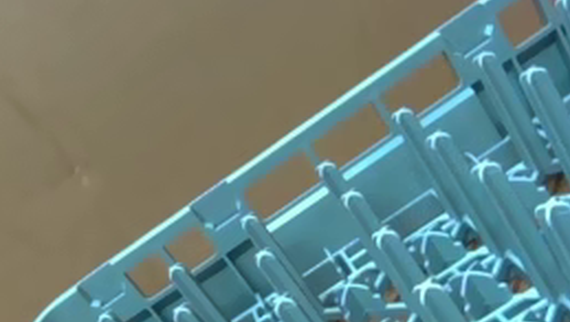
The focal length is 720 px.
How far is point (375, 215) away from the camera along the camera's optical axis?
1.542ft

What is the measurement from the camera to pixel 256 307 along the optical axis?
0.479 meters

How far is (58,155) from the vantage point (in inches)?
23.44

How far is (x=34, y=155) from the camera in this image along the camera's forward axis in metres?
0.593

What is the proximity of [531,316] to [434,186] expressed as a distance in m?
0.139

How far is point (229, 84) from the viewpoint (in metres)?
0.597

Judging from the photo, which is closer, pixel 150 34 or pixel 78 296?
pixel 78 296

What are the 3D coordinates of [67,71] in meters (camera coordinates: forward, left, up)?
(0.577, 0.178, 0.073)

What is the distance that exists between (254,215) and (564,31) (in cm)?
20.7

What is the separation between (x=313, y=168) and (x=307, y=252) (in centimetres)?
5.6

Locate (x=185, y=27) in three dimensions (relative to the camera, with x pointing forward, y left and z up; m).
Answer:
(0.580, 0.081, 0.105)

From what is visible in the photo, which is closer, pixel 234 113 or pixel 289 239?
pixel 289 239

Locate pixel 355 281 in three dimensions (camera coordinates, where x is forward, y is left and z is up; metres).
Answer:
(0.439, -0.042, -0.074)

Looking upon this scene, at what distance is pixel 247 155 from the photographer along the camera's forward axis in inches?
24.29

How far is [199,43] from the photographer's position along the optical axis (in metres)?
0.585

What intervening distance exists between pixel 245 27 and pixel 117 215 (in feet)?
0.631

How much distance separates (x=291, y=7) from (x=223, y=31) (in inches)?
2.23

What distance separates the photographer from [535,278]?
0.350 metres

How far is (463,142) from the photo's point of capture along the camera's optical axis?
0.475 m

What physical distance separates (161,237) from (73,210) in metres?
0.177
